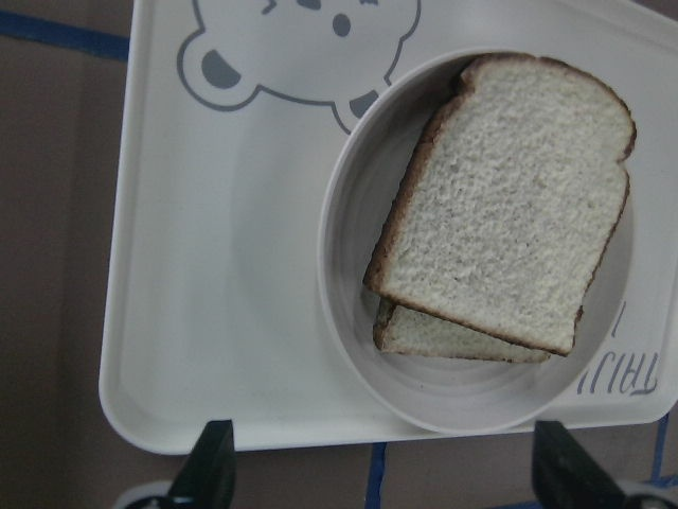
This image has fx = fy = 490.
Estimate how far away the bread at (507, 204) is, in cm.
22.1
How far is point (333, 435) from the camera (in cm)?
24.7
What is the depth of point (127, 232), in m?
0.20
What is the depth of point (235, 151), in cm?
22.1
